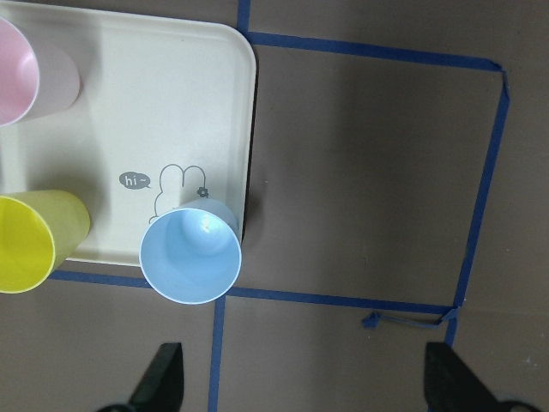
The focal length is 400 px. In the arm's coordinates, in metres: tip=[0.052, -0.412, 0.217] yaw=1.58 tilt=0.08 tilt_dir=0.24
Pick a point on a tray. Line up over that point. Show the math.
Tray: pixel (151, 139)
Spot straight below the gripper: (286, 222)
Error right in the picture ≈ -0.120 m
Error up in the picture ≈ 0.082 m
Picture right, in the arm's axes = (cos(yaw), sin(yaw)) = (cos(1.58), sin(1.58)) = (-0.009, 1.000)
Picture up, in the arm's axes = (-sin(yaw), cos(yaw)) = (-1.000, -0.009)
Move = error right × picture right + error up × picture up = -0.120 × (-0.009, 1.000) + 0.082 × (-1.000, -0.009) = (-0.081, -0.121) m
Target = tip + move = (0.052, -0.412) + (-0.081, -0.121) = (-0.029, -0.533) m
Distance to move = √((-0.081)² + (-0.121)²) = 0.146 m
Lined up before the move (within 0.02 m)? 0.146 ≥ 0.02, so no
